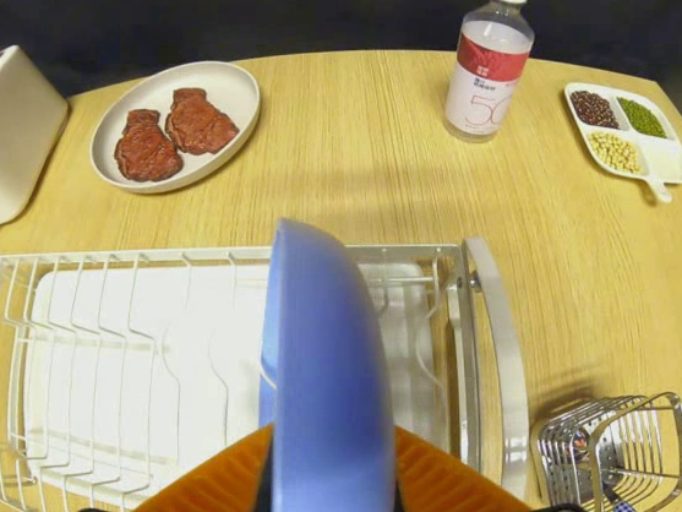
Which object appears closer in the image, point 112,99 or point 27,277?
point 27,277

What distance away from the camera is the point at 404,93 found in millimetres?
387

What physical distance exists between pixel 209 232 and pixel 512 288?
254mm

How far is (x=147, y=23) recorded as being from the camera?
0.42 metres

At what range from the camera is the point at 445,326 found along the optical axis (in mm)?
280

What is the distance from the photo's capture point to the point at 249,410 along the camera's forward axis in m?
0.26

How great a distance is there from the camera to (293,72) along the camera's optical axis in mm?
418

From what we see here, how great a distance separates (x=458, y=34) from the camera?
43.7cm

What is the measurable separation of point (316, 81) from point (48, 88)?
13.89 inches

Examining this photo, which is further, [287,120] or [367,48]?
[367,48]

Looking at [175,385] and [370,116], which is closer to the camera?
[175,385]

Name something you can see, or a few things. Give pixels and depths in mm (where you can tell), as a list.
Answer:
- wooden desk (611, 288): 282 mm
- oval white dish (162, 97): 401 mm
- white divided tray (627, 132): 336 mm
- white wire dish rack (110, 371)
- clear bottle (486, 61)
- small wire basket (615, 453)

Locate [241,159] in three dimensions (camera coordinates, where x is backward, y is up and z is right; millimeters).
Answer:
(-366, 106, -94)

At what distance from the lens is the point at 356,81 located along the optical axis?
40.2 cm

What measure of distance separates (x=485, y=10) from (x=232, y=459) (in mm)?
339

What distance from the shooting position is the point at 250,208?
34.0 centimetres

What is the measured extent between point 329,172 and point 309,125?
0.07 metres

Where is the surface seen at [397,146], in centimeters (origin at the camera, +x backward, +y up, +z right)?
(-35.8, 11.7, 5.3)
